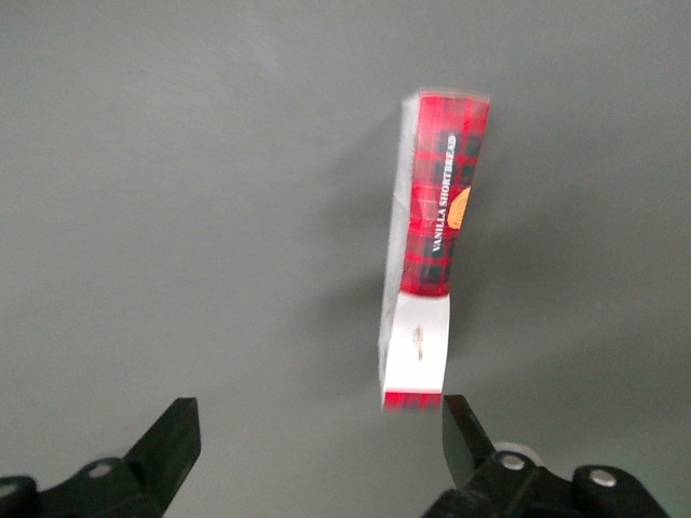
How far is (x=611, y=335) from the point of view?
1.281 feet

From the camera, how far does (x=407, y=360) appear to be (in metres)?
0.284

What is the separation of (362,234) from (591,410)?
29.4cm

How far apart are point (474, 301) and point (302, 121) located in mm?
216

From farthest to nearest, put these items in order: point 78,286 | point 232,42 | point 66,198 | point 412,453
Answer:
point 412,453
point 78,286
point 66,198
point 232,42

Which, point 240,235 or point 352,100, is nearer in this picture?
point 352,100

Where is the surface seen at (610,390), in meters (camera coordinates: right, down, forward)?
(0.258, 0.124, 0.409)

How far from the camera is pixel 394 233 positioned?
338 millimetres

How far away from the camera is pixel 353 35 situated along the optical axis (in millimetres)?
311

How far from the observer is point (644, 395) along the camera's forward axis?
0.411 m

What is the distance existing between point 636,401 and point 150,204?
1.619ft

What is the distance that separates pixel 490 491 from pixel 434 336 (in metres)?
0.188

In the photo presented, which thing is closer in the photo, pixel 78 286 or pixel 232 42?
pixel 232 42

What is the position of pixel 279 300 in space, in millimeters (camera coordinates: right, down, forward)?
(-62, 32, 377)

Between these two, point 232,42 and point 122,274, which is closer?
point 232,42

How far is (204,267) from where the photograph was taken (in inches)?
14.44

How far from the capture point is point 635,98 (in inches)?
12.84

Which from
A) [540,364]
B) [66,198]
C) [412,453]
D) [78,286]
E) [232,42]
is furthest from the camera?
[412,453]

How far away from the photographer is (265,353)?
394 millimetres

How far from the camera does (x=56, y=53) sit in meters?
0.314

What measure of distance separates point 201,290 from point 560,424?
376mm

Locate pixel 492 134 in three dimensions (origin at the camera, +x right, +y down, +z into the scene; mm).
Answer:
(115, -104, 334)

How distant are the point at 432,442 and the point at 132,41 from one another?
445mm
